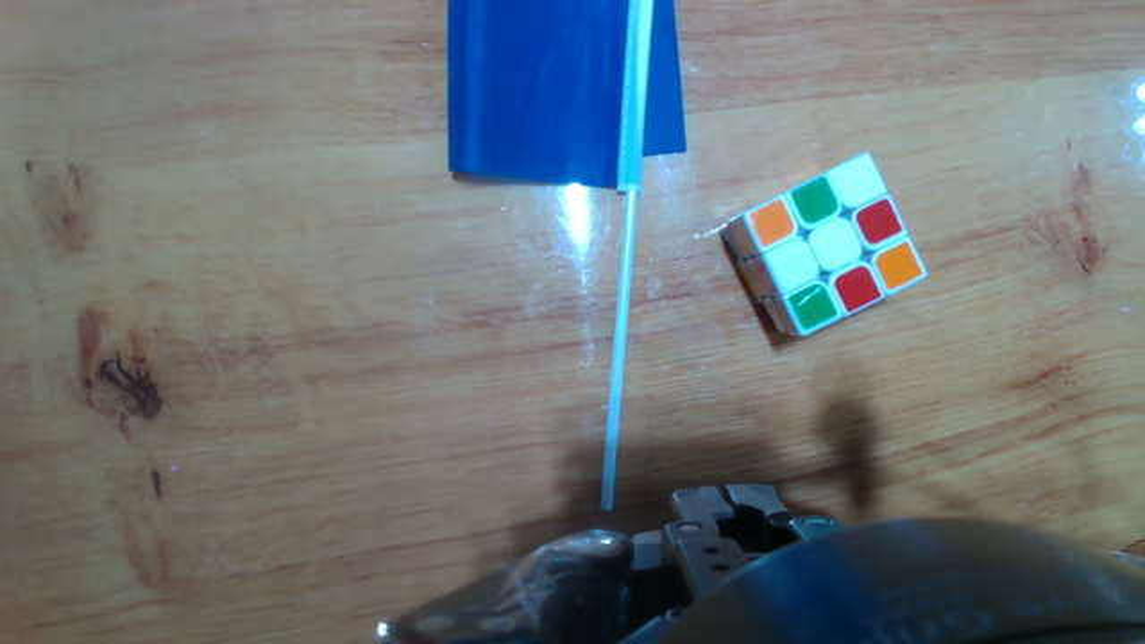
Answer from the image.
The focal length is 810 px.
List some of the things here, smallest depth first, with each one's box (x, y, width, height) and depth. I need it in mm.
1. rubik's cube: [723, 154, 204, 182]; 319 mm
2. blue flag: [447, 0, 240, 188]; 368 mm

